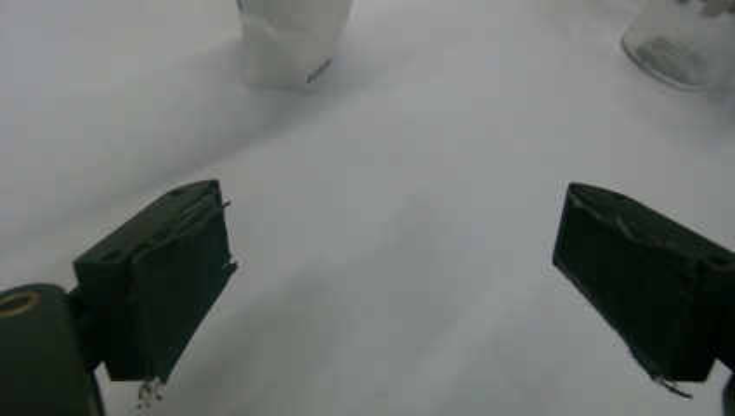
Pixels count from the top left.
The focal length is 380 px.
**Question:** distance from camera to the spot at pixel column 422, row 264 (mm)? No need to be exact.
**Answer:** 153

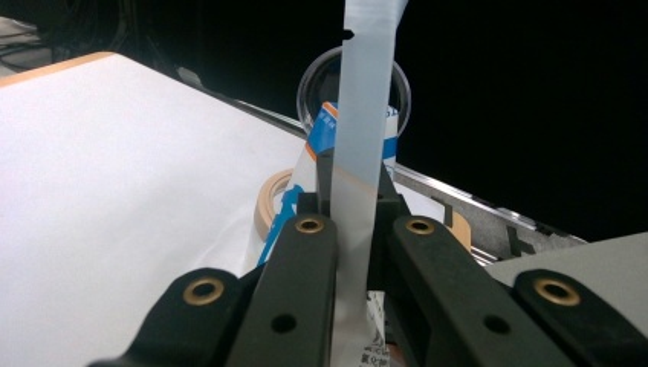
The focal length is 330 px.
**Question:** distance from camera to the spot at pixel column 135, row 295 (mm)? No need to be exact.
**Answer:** 237

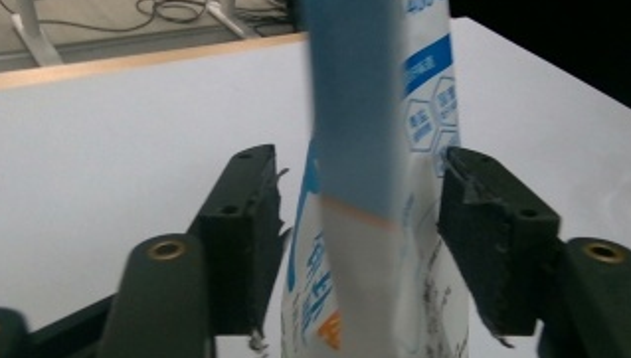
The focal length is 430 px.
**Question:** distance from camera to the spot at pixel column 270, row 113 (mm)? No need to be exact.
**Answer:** 327

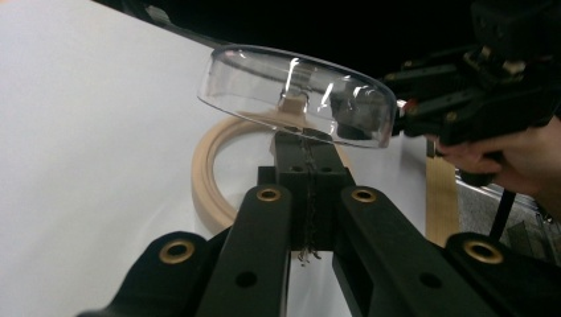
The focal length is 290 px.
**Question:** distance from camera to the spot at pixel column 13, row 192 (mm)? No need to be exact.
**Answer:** 196

